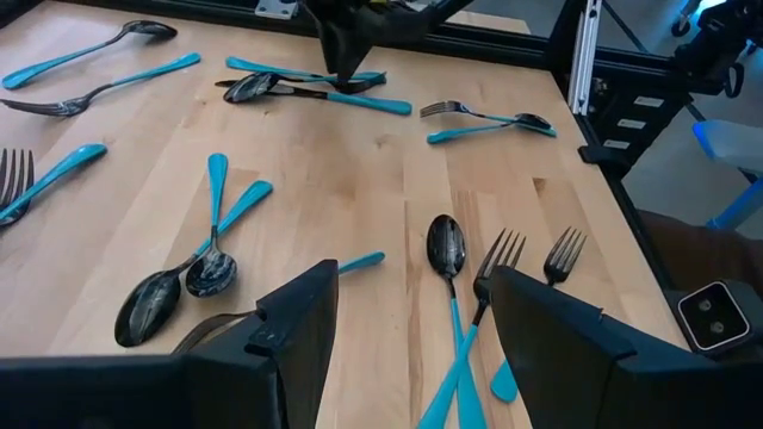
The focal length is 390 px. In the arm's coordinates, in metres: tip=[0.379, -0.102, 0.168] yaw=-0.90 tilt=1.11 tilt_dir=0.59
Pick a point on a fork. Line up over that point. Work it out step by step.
Fork: pixel (438, 404)
Going straight down, the gripper lands: below the picture
Error right in the picture ≈ 0.050 m
Error up in the picture ≈ 0.023 m
Picture right, in the arm's axes = (cos(yaw), sin(yaw)) = (cos(-0.90), sin(-0.90)) = (0.622, -0.783)
Picture up, in the arm's axes = (-sin(yaw), cos(yaw)) = (0.783, 0.622)
Move = error right * picture right + error up * picture up = 0.050 * (0.622, -0.783) + 0.023 * (0.783, 0.622) = (0.049, -0.025) m
New position = tip + move = (0.379, -0.102) + (0.049, -0.025) = (0.428, -0.127) m
Length of the move = sqrt(0.049^2 + (-0.025)^2) = 0.055 m
Lined up before the move (within 0.02 m)? 0.055 >= 0.02, so no
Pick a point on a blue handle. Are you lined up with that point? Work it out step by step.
Blue handle: pixel (88, 150)
Going straight down, the gripper lands: below the picture
Error right in the picture ≈ -0.257 m
Error up in the picture ≈ 0.220 m
Picture right, in the arm's axes = (cos(yaw), sin(yaw)) = (cos(-0.90), sin(-0.90)) = (0.622, -0.783)
Picture up, in the arm's axes = (-sin(yaw), cos(yaw)) = (0.783, 0.622)
Move = error right * picture right + error up * picture up = -0.257 * (0.622, -0.783) + 0.220 * (0.783, 0.622) = (0.012, 0.338) m
New position = tip + move = (0.379, -0.102) + (0.012, 0.338) = (0.391, 0.236) m
Length of the move = sqrt(0.012^2 + 0.338^2) = 0.338 m
Lined up (within 0.02 m)? 0.338 >= 0.02, so no
